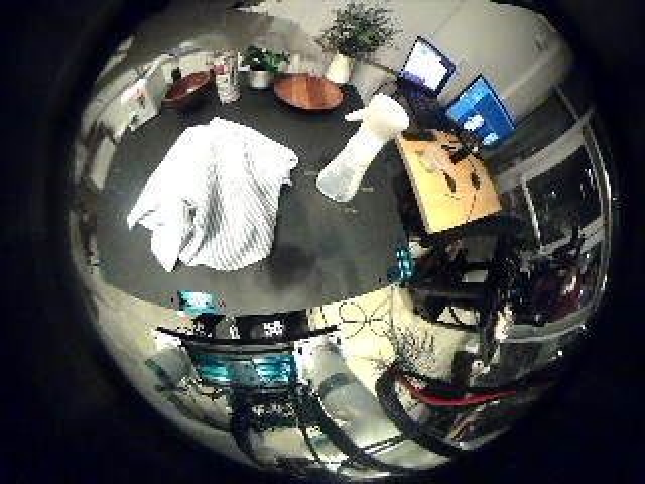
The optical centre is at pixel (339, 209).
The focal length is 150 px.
Camera-to-spray bottle at <355, 154> range? In cm, please. Number only. 23.5
I wonder if the spot at <470, 152> is further away from the camera than the wooden plate at <307, 91>. yes
I'd like the distance from the camera to the striped cloth at <214, 194>. In cm, please. Number only. 26.0
What is the depth separation between the spot at <277, 289> and the wooden desk at <452, 182>, the farther of the two? In cm, please. Number only. 38.0
Give an estimate of the distance between the striped cloth at <214, 194> and the wooden plate at <307, 91>. In cm, please. Number only. 45.9
what is distance of the spot at <293, 156> to the camera
In cm, please. Number only. 34.1
the depth at the spot at <232, 200>? In cm, please. Number only. 27.2
What is the depth value of the spot at <369, 307>? In cm, please. Number only. 106.6
